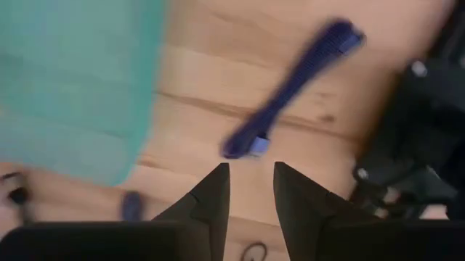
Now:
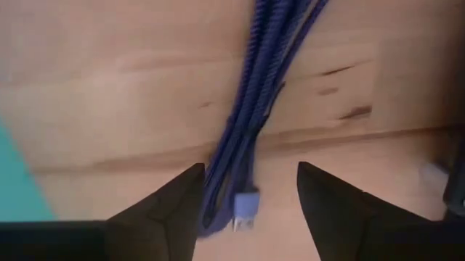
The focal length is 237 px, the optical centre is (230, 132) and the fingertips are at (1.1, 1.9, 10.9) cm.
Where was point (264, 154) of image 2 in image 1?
[278, 122]
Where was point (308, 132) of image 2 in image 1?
[303, 120]
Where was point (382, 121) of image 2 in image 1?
[338, 128]
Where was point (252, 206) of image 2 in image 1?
[264, 146]
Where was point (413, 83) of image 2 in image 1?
[357, 114]
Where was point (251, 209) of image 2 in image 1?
[263, 147]
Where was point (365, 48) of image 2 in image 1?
[342, 89]
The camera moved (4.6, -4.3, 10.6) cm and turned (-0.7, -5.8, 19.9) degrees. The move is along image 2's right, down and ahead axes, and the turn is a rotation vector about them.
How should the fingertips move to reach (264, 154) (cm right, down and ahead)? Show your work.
Match in image 1: (278, 122)
Lens distortion: small
Corrected for the turn = (278, 122) rotated by (0.7, 5.8, -19.9) degrees = (296, 99)
Disparity in y = 99 − 154 = -55 px
Pixels from centre = 99 − 132 = -33 px
Depth = (focal length × move down − pixels from centre × move ahead) / disparity = (237 × (-4.3) − (-33) × 10.6) / (-55) = (-1019.1 − (-349.8)) / (-55) = -669.3 / (-55) = 12.2 cm
Right of the camera = (x − centre x) × depth / focal length = (264 − 230) × 12.2 / 237 = 1.8 cm
Down from the camera = (y − centre y) × depth / focal length = (154 − 132) × 12.2 / 237 = 1.1 cm
From the fingertips = (right, down, depth) − fingertips = (1.8, 1.1, 12.2) − (1.1, 1.9, 10.9) = (0.7, -0.8, 1.3) cm
Is that point where the fingertips would close? maybe
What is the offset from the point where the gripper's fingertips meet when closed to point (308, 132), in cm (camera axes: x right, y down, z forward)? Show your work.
Match in image 1: (303, 120)
Lens distortion: small
Corrected for the turn = (303, 120) rotated by (0.7, 5.8, -19.9) degrees = (320, 87)
Disparity in y = 87 − 132 = -45 px
Pixels from centre = 87 − 132 = -45 px
Depth = (focal length × move down − pixels from centre × move ahead) / disparity = (237 × (-4.3) − (-45) × 10.6) / (-45) = (-1019.1 − (-477)) / (-45) = -542.1 / (-45) = 12.0 cm
Right of the camera = (x − centre x) × depth / focal length = (308 − 230) × 12.0 / 237 = 3.9 cm
Down from the camera = (y − centre y) × depth / focal length = (132 − 132) × 12.0 / 237 = 0.0 cm
From the fingertips = (right, down, depth) − fingertips = (3.9, 0.0, 12.0) − (1.1, 1.9, 10.9) = (2.8, -1.9, 1.1) cm
Is that point where the fingertips would close? no
